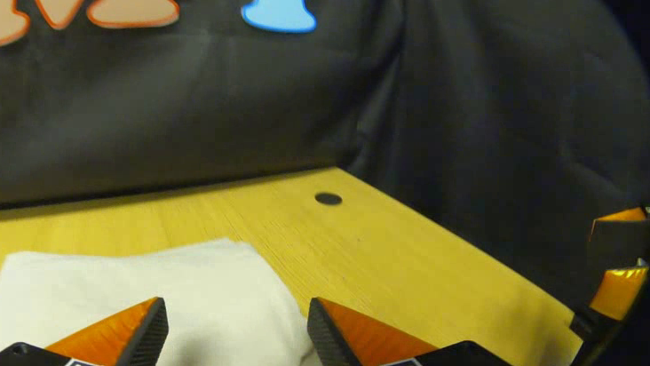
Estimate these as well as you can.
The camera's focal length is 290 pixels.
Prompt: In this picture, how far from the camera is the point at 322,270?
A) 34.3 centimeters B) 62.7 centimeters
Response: A

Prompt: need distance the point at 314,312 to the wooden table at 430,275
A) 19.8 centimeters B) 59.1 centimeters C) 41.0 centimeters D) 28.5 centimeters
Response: D

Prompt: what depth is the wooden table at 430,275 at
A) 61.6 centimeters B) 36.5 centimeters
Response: B

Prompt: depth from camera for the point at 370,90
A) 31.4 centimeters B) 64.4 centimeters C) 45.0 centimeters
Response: B

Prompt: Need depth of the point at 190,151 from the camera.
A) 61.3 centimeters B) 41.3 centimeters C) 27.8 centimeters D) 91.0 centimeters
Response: B

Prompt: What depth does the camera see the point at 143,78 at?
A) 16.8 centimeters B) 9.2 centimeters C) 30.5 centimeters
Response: C

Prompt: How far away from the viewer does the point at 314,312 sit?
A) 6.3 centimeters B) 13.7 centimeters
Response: B

